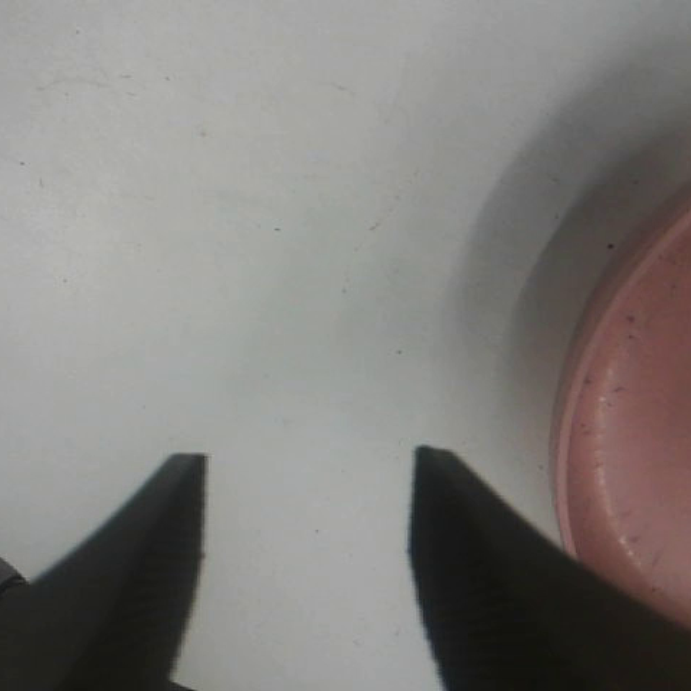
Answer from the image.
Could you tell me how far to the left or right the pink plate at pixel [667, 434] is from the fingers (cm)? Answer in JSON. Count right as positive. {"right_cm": 12.2}
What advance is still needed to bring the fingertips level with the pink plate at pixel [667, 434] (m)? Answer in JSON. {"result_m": 0.108}
